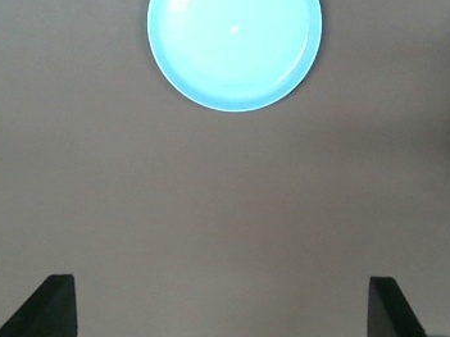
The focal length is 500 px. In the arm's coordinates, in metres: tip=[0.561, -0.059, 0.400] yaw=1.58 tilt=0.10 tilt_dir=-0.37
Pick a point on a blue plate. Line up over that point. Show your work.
Blue plate: pixel (236, 21)
Going straight down, the gripper lands at: (256, 109)
Gap right in the picture ~ -0.020 m
Gap up in the picture ~ 0.096 m
Picture right, in the arm's axes = (cos(yaw), sin(yaw)) = (cos(1.58), sin(1.58)) = (-0.009, 1.000)
Picture up, in the arm's axes = (-sin(yaw), cos(yaw)) = (-1.000, -0.009)
Move = gap right * picture right + gap up * picture up = -0.020 * (-0.009, 1.000) + 0.096 * (-1.000, -0.009) = (-0.096, -0.021) m
New position = tip + move = (0.561, -0.059) + (-0.096, -0.021) = (0.465, -0.080) m
Length of the move = sqrt((-0.096)**2 + (-0.021)**2) = 0.098 m
Lined up already (within 0.02 m)? 0.098 >= 0.02, so no
